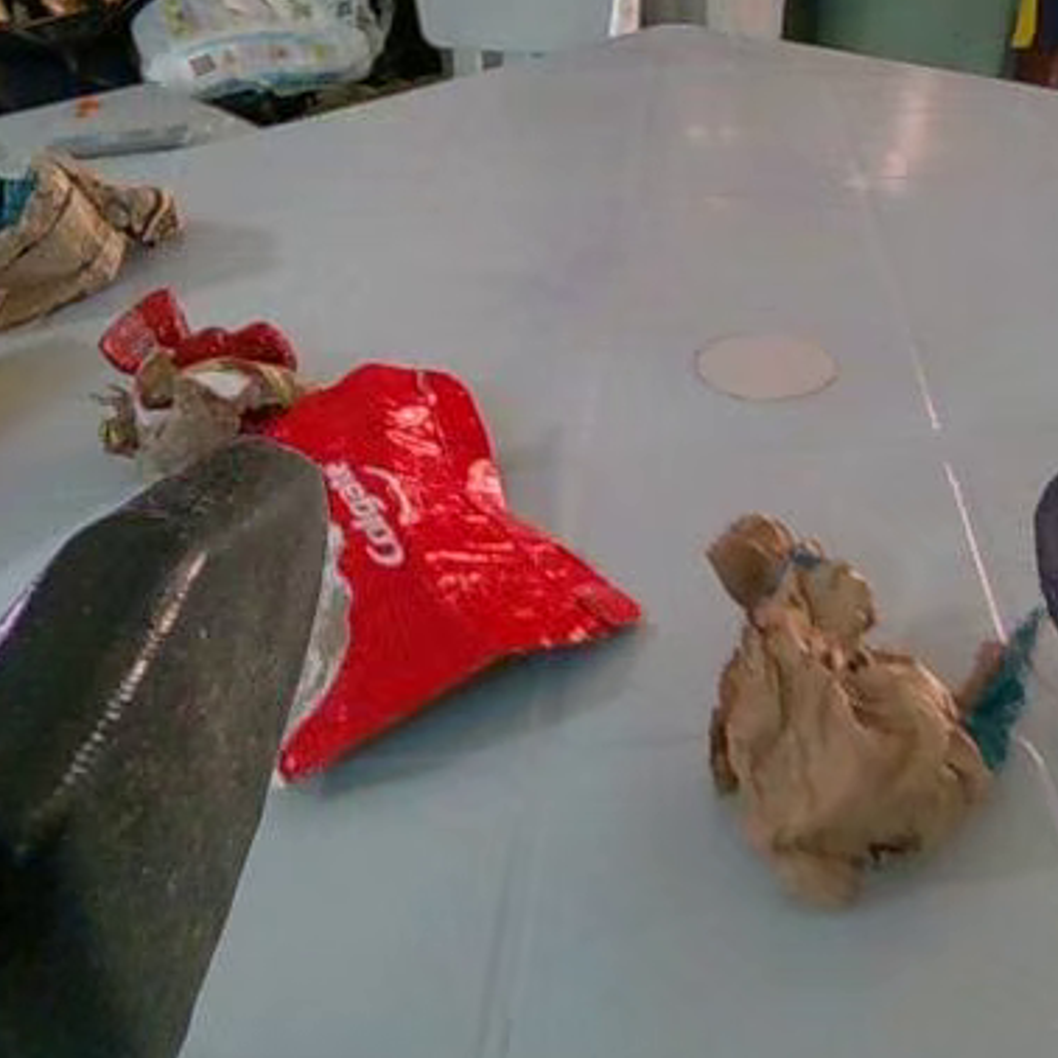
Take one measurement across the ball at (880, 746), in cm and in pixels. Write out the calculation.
True size ≈ 5.7 cm
Opposite edges: (721, 681), (987, 790)
Size in pixels = √((987 − 721)² + (790 − 681)²) = 287 px
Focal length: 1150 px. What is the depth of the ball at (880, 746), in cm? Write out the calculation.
Depth = focal length × true size ÷ size in pixels = 1150 × 5.7 ÷ 287 = 22.8 cm
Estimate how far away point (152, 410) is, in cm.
32.4
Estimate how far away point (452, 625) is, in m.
0.255
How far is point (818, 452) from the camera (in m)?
0.352
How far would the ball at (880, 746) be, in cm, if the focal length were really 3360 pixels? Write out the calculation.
Depth = focal length × true size ÷ size in pixels = 3360 × 5.7 ÷ 287 = 66.7 cm
